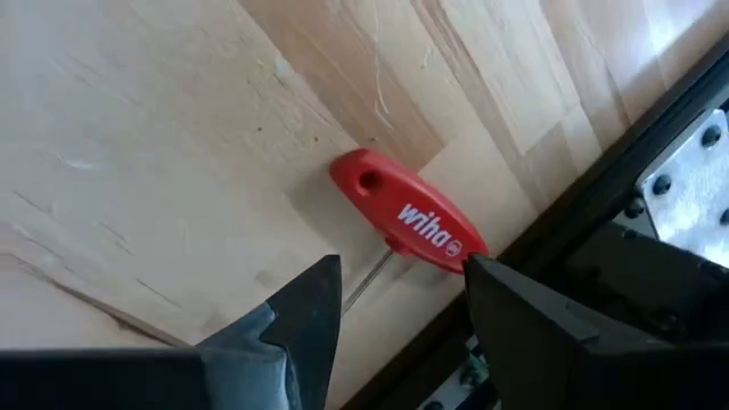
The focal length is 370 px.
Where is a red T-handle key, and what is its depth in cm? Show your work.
Position in the image: (409, 216)
Opposite edges: (383, 234), (431, 186)
Apparent span = √((431 - 383)² + (234 - 186)²) = 68 px
Real span ≈ 2.4 cm
Depth = focal length × real span / apparent span = 370 × 2.4 / 68 = 13.1 cm
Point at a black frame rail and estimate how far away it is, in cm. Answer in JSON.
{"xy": [590, 188], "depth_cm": 16.4}
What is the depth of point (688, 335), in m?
0.11
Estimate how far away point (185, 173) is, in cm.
11.1
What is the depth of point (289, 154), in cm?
12.1
